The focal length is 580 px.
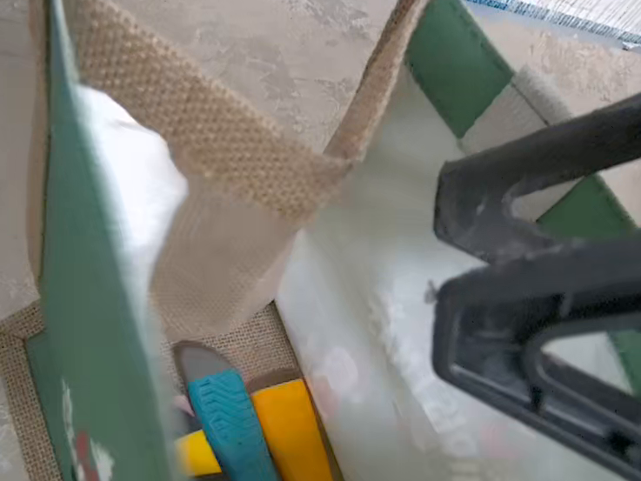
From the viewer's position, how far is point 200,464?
30.3 cm

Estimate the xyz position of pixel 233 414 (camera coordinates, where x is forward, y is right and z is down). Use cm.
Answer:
(32.9, -5.0, 9.5)

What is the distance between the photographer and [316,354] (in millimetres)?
338

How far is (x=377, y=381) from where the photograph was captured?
0.978 feet

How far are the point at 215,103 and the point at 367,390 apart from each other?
0.198m

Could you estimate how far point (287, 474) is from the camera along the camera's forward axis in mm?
332

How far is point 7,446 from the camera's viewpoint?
0.290m

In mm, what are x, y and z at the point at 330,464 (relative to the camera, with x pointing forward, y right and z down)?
(344, 6, 130)

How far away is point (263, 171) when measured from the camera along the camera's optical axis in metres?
0.158

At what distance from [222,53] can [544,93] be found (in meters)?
0.321

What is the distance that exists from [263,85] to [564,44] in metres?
0.386

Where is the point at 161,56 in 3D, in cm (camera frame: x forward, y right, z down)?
(14.1, -3.6, -3.8)

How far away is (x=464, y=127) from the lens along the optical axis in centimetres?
21.7

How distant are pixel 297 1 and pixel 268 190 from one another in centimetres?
40.2

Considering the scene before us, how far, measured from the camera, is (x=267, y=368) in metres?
0.363

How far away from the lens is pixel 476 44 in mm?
203
